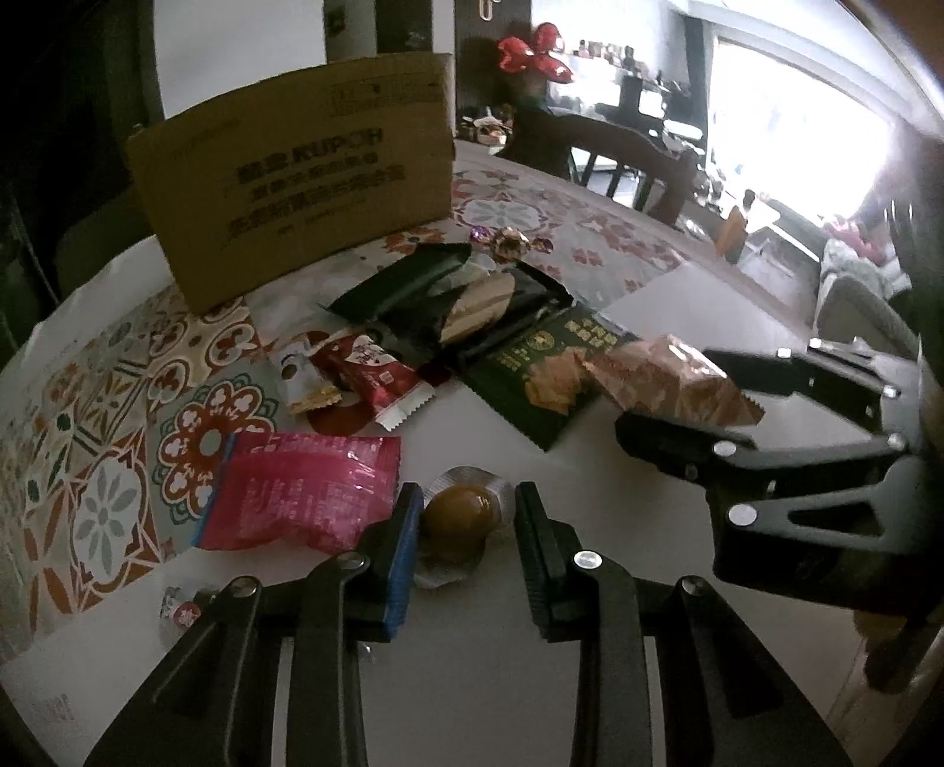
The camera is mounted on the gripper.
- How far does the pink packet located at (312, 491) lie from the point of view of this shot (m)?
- Approx. 0.113 m.
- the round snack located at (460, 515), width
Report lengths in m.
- Approx. 0.022 m.
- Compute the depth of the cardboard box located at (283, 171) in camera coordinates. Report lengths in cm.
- Approx. 17.9 cm.
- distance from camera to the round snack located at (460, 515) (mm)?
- Approx. 113 mm.
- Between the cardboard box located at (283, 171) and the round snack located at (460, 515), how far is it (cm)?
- Approx. 23.0 cm.
